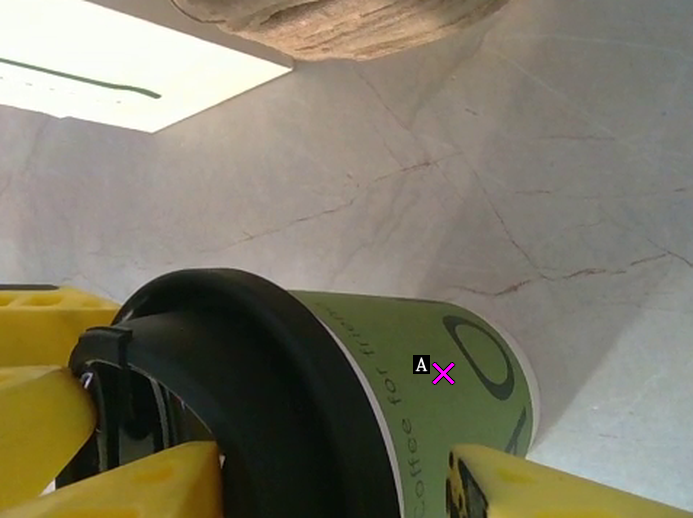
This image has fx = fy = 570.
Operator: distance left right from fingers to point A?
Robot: right by 2.3 centimeters
